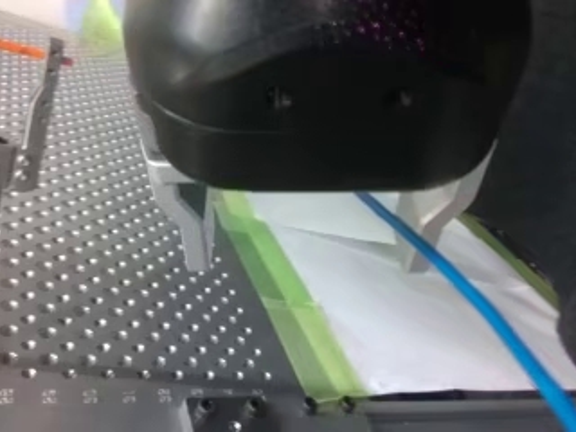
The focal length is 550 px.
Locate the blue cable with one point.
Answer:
[490,315]

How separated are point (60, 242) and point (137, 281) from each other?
62 mm

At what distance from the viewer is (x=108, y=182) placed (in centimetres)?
46.6

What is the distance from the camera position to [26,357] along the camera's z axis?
11.00 inches

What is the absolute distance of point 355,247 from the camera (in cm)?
56.4

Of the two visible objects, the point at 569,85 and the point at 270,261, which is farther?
the point at 569,85

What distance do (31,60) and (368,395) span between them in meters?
0.53

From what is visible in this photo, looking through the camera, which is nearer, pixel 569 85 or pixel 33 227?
pixel 33 227

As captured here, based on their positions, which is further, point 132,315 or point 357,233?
point 357,233

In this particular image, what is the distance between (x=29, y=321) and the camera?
304 millimetres

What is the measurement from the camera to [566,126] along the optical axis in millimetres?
715

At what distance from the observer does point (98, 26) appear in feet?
2.68

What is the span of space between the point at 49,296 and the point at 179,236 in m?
0.13

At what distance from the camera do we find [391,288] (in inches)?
20.38

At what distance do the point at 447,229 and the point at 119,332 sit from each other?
0.53 meters

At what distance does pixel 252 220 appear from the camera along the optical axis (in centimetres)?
51.7

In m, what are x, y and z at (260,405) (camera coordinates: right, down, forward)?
(-0.016, 0.107, 0.306)

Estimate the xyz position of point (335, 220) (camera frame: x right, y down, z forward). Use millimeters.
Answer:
(52, 5, 603)
